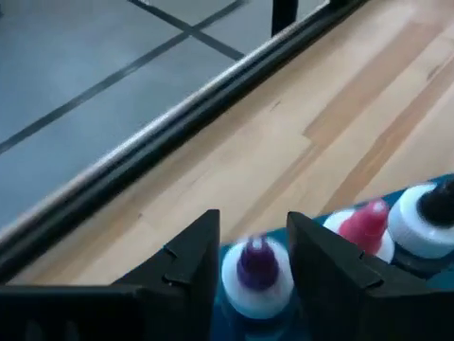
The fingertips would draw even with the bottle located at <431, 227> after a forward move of 0.011 metres.
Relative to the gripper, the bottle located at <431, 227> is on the right.
